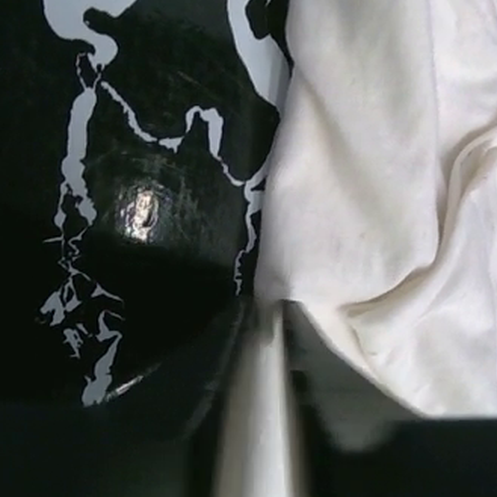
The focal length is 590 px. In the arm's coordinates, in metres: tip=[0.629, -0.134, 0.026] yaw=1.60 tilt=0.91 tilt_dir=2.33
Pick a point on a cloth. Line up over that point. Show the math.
Cloth: at (466, 26)
Going straight down, the gripper lands at: (260, 308)
Error right in the image ≈ 0.070 m
Error up in the image ≈ 0.070 m
Image right, in the arm's axes = (cos(yaw), sin(yaw)) = (cos(1.60), sin(1.60)) = (-0.029, 1.000)
Image up, in the arm's axes = (-sin(yaw), cos(yaw)) = (-1.000, -0.029)
Move = error right × image right + error up × image up = 0.070 × (-0.029, 1.000) + 0.070 × (-1.000, -0.029) = (-0.072, 0.068) m
New position = tip + move = (0.629, -0.134) + (-0.072, 0.068) = (0.557, -0.066) m
Distance to move = √((-0.072)² + 0.068²) = 0.099 m
Lined up to begin with (within 0.02 m)? 0.099 ≥ 0.02, so no
